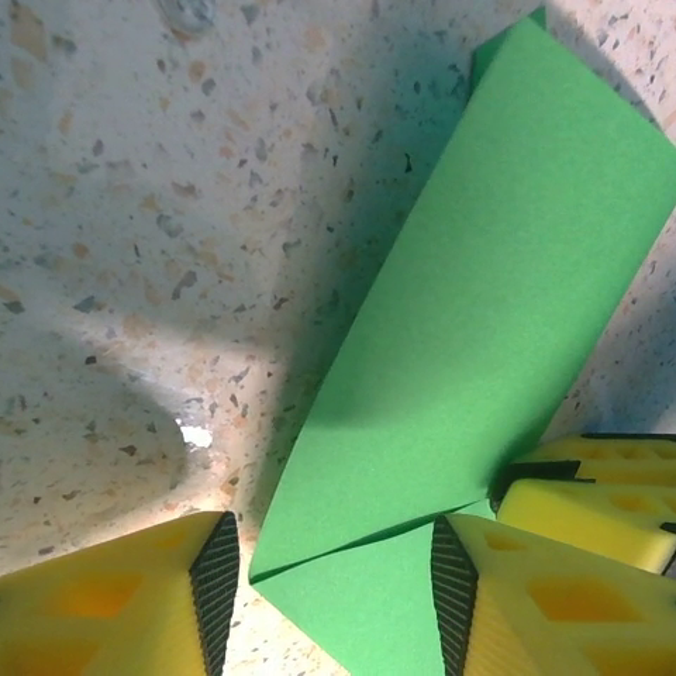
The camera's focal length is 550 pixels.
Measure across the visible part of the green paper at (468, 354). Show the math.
Actual size ≈ 14.4 cm
Edge pixels: (322, 643), (605, 84)
Size in pixels = sqrt((605 - 322)^2 + (643 - 84)^2) = 627 px
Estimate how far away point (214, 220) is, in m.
0.08
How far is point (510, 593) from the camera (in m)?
0.06
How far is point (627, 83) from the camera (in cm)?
11.5
